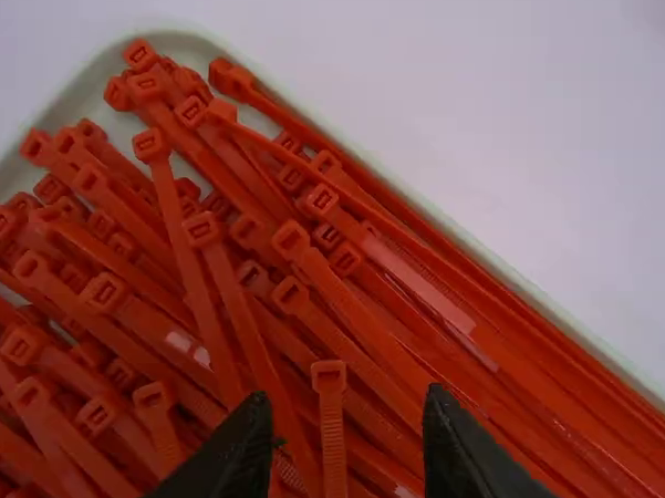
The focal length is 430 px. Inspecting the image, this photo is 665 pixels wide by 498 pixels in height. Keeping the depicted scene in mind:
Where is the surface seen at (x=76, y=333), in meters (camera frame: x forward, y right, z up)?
(0.128, -0.075, -0.025)

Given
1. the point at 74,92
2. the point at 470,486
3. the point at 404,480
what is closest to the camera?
the point at 470,486

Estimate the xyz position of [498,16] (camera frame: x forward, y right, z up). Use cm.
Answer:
(15.5, 6.1, 8.5)

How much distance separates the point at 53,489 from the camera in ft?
0.40

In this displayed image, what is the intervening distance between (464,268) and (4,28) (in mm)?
183

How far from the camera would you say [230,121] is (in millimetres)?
137

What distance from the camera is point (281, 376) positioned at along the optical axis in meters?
0.12

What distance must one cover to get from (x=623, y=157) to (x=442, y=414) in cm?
12.6

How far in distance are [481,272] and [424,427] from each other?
0.190ft

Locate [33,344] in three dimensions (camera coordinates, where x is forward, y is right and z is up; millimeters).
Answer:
(120, -82, -26)

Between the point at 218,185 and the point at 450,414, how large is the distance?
0.10 meters

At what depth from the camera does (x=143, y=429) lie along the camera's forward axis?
0.395ft

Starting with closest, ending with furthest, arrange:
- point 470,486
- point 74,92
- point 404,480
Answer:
point 470,486, point 404,480, point 74,92

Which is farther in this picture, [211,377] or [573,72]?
[573,72]

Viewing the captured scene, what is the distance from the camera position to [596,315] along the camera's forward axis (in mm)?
144

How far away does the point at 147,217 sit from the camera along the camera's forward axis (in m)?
0.13

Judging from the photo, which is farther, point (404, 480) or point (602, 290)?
point (602, 290)

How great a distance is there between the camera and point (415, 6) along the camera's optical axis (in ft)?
0.51

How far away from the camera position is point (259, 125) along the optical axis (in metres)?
0.15

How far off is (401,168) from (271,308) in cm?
6.6

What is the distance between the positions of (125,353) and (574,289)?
5.70 inches

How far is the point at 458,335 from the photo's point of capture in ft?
0.43

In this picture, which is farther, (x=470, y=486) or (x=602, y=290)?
(x=602, y=290)
